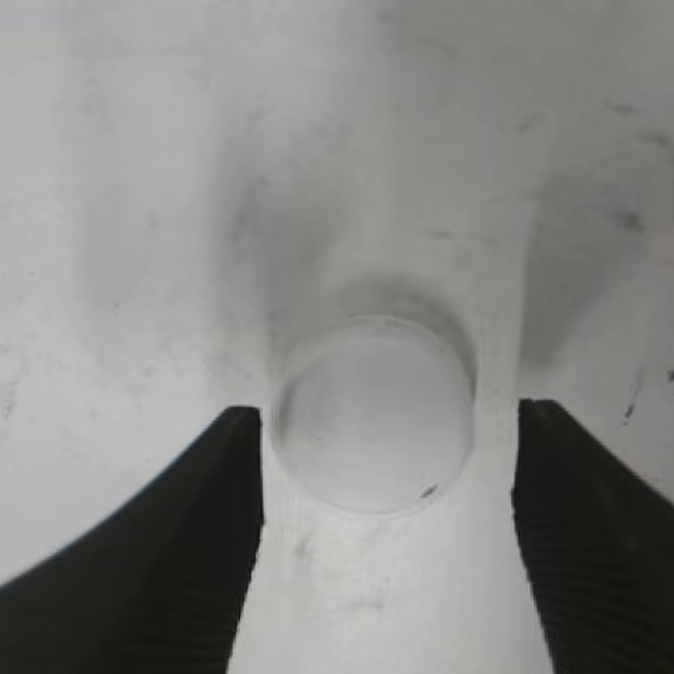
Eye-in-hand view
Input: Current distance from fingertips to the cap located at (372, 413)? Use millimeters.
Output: 10 millimeters
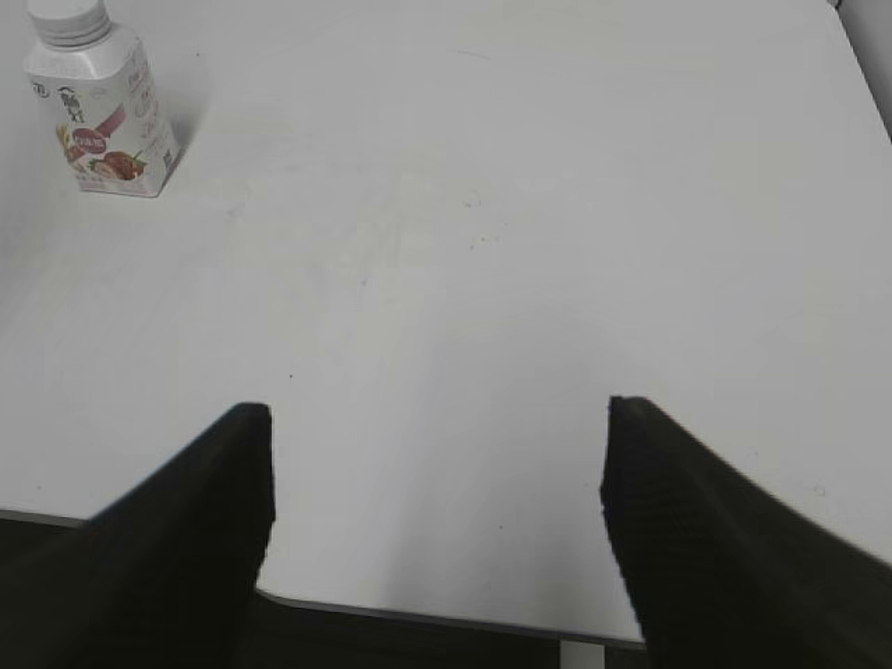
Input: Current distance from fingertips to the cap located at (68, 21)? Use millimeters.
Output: 319 millimeters
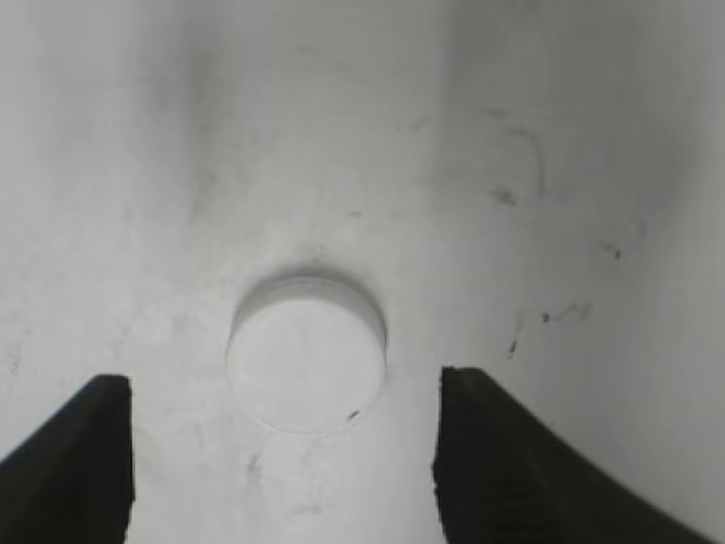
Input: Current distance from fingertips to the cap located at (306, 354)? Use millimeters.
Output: 51 millimeters
